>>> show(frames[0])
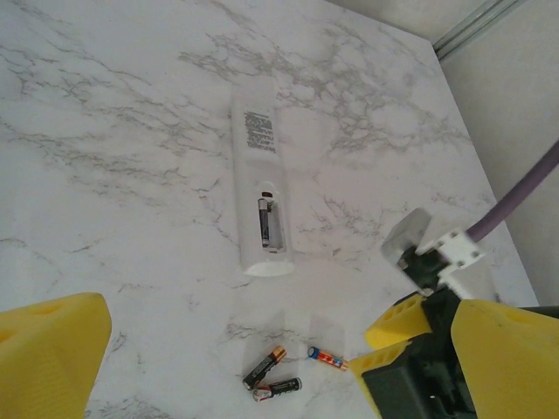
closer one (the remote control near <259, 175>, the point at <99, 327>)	The point at <99, 327>
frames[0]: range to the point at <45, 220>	239 mm
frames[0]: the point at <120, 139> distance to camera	287 mm
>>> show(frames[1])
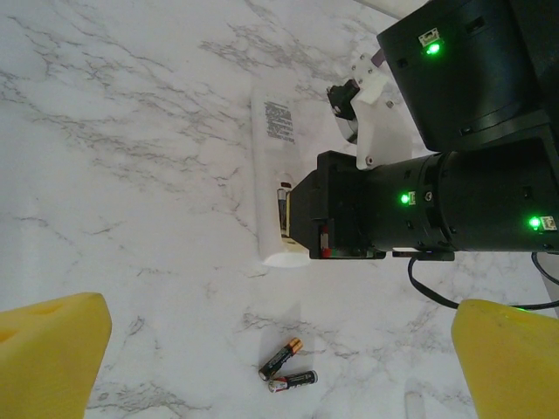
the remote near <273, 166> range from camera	320 mm
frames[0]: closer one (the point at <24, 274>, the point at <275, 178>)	The point at <24, 274>
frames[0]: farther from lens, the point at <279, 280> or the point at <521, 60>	The point at <521, 60>
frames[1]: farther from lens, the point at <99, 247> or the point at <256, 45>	The point at <256, 45>
